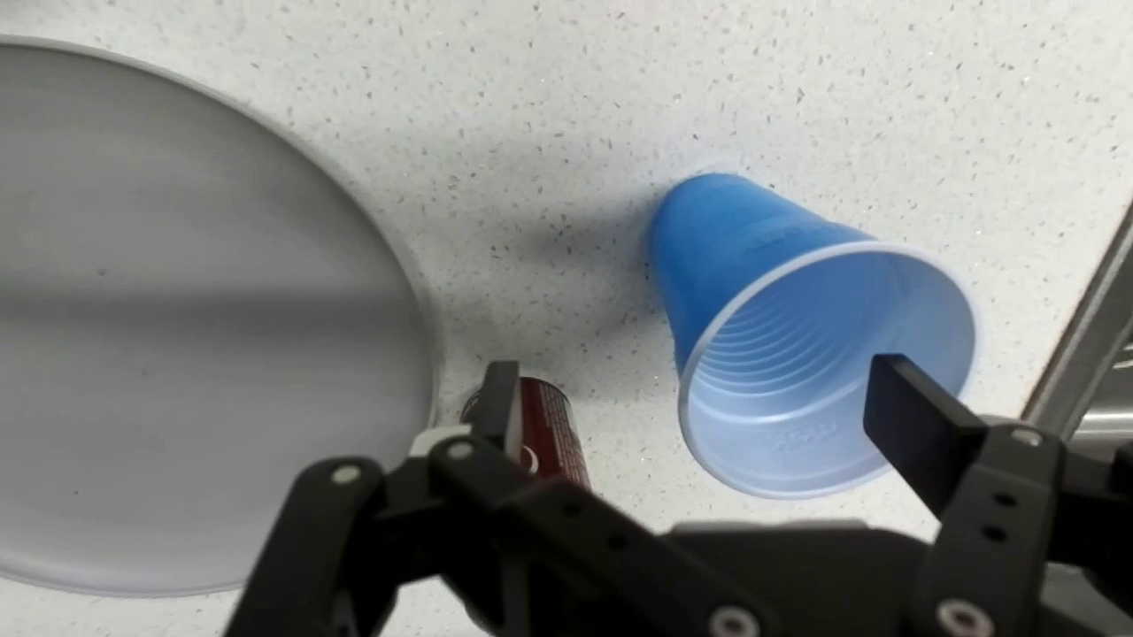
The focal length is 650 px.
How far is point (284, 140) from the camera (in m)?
0.234
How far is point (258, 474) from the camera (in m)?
0.317
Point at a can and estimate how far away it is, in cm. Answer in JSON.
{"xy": [552, 458], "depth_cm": 26.4}
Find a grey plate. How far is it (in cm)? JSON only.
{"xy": [218, 346], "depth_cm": 28.2}
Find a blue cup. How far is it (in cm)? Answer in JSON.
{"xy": [797, 297], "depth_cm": 25.1}
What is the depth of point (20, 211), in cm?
24.4
